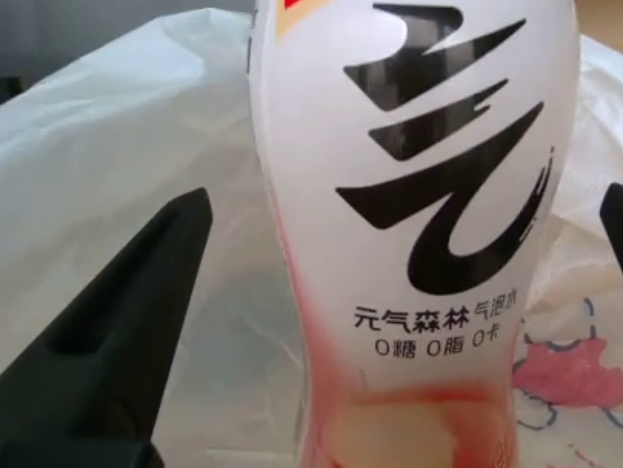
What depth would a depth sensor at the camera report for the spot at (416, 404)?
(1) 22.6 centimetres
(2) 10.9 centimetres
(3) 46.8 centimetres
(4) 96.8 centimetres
(2)
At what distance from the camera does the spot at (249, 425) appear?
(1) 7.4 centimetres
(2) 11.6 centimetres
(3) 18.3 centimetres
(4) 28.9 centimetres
(3)
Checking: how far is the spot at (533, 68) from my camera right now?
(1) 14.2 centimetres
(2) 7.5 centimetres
(2)
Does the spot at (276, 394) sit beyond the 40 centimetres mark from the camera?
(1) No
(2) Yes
(1)
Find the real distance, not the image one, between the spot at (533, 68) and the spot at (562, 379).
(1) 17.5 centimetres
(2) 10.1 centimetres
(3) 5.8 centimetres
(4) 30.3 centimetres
(1)
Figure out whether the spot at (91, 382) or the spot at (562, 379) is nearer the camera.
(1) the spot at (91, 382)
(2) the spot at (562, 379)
(1)
